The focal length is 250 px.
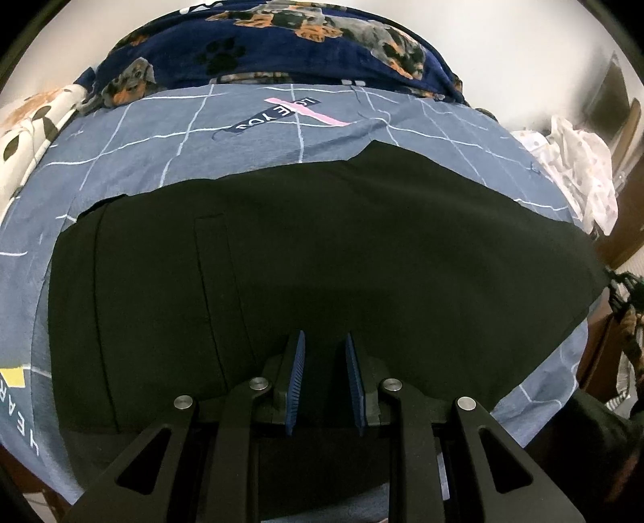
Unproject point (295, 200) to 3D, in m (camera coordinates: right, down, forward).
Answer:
(-0.018, -0.045, 0.150)

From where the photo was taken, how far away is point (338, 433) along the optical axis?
0.095 meters

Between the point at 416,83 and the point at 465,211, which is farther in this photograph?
the point at 416,83

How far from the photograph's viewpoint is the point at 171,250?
0.379ft

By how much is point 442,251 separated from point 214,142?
222mm

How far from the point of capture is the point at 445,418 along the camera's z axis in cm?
6.1

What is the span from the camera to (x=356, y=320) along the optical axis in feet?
0.411

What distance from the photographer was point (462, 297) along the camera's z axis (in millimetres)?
146

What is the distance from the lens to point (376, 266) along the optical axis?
0.471 ft

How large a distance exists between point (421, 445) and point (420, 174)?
0.703ft

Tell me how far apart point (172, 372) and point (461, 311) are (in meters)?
0.167

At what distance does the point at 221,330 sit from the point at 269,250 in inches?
1.94

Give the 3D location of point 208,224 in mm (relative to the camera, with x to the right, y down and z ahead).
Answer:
(-64, -27, 127)

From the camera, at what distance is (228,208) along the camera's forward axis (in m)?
0.135

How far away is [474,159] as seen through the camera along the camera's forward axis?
29.3cm

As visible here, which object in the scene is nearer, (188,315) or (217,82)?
(188,315)

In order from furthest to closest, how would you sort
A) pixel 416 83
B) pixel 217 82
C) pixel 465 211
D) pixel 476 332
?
1. pixel 416 83
2. pixel 217 82
3. pixel 465 211
4. pixel 476 332
